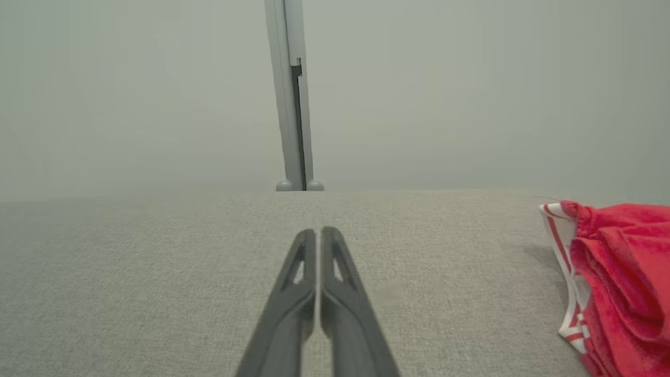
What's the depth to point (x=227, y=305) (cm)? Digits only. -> 23.4
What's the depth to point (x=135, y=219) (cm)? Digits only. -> 36.7
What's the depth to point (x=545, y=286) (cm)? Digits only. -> 25.5
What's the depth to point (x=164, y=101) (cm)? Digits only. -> 70.2
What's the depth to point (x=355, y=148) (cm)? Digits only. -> 72.2
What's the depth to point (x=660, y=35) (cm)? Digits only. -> 59.9
